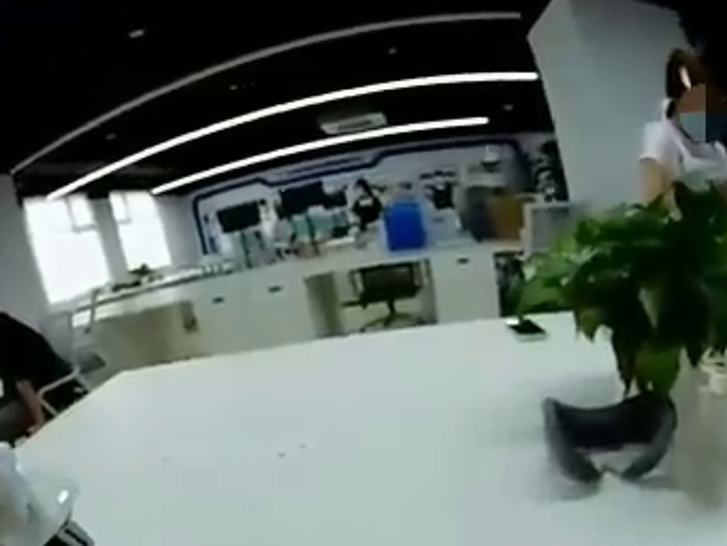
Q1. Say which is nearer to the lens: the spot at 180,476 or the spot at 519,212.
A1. the spot at 180,476

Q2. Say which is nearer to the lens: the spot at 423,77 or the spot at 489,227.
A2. the spot at 489,227

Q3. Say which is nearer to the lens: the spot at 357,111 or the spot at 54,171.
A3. the spot at 54,171

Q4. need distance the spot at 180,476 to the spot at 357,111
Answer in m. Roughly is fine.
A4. around 5.0 m

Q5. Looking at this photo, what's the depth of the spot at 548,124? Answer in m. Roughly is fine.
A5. around 4.6 m

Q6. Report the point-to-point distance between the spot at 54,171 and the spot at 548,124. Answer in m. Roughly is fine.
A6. around 5.2 m

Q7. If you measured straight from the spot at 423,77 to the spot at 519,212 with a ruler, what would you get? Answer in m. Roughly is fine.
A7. around 2.1 m

